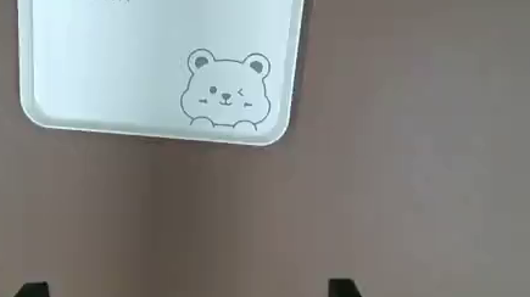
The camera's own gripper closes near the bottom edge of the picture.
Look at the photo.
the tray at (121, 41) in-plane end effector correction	10cm to the left, 10cm up.
